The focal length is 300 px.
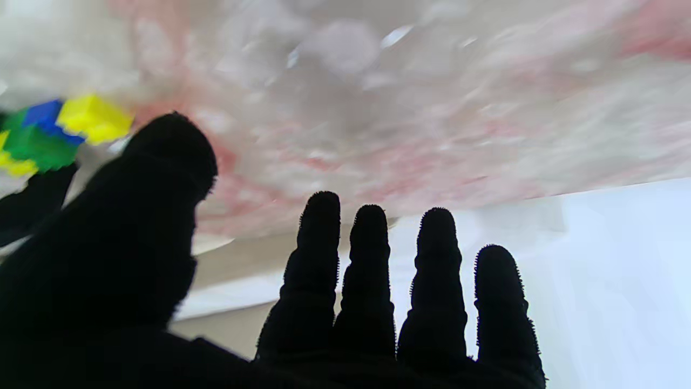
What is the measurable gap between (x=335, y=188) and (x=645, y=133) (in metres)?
0.354

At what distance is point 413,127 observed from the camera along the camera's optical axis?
0.285m

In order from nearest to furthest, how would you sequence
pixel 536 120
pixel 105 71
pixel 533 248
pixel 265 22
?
pixel 265 22
pixel 105 71
pixel 536 120
pixel 533 248

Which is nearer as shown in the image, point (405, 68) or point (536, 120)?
point (405, 68)

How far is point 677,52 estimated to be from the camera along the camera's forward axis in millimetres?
205

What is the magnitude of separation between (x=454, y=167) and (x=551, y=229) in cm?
21.9

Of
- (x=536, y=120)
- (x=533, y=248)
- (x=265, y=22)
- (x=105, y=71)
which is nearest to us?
(x=265, y=22)

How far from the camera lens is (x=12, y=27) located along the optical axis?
170 millimetres

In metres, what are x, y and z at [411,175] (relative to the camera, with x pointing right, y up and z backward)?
(0.081, 0.031, -0.388)

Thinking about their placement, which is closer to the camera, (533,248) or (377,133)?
(377,133)

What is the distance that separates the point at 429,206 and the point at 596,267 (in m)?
0.249

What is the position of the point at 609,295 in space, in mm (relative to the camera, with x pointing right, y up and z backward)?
(360, -134, -404)

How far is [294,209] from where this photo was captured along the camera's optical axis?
0.492 m

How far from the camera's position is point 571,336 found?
15.94 inches

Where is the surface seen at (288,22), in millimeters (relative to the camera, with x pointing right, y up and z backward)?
(-37, 107, -178)

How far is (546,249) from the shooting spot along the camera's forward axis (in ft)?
1.482

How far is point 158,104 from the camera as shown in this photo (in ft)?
0.785

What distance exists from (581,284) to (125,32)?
57.6 centimetres

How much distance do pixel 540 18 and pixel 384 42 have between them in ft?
0.316

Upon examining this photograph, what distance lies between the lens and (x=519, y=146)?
0.325 metres

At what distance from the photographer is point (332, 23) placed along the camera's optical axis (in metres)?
0.179

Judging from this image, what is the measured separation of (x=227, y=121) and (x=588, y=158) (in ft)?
1.343

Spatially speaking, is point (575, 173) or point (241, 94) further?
point (575, 173)
